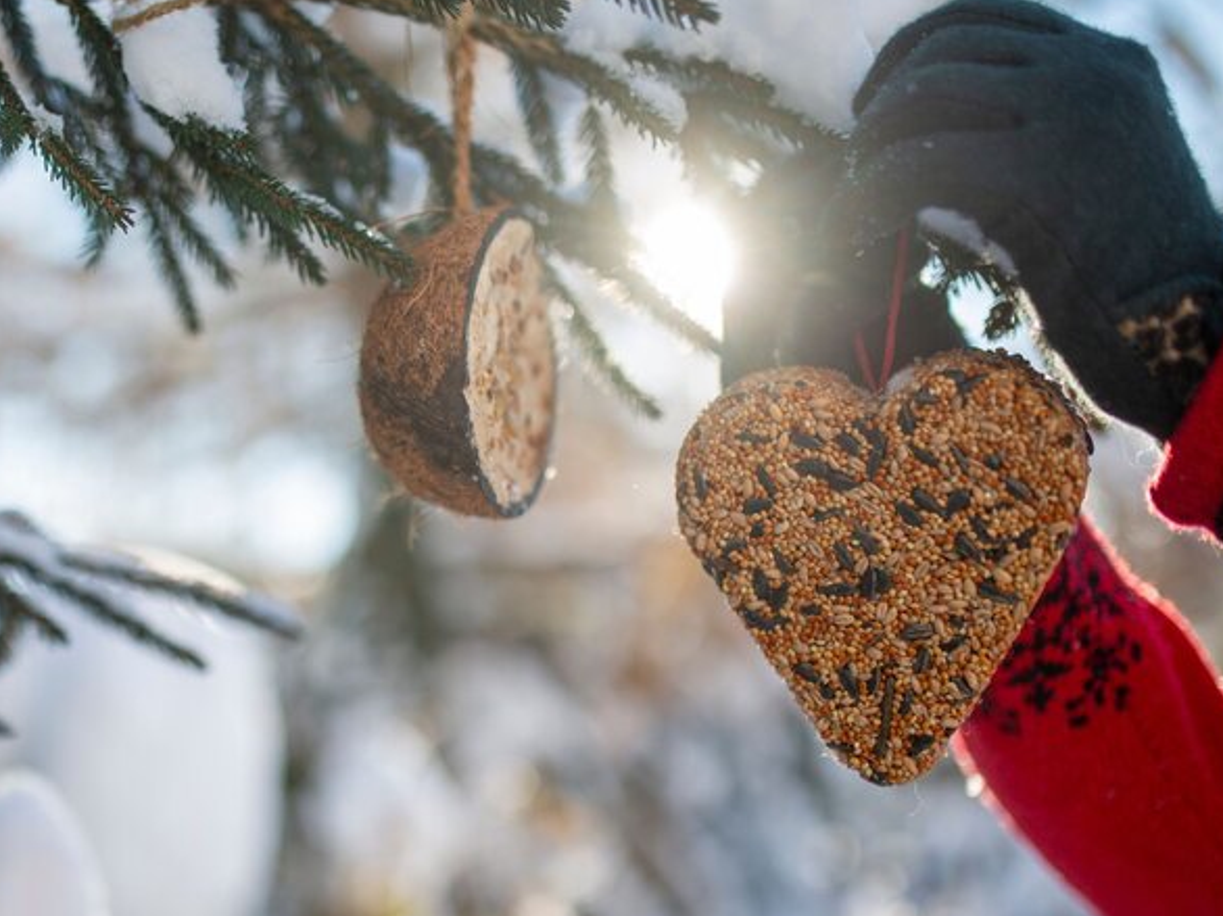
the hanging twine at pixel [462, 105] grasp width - 7 mm
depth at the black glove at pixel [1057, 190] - 662 mm
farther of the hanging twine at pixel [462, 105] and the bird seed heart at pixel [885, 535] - the hanging twine
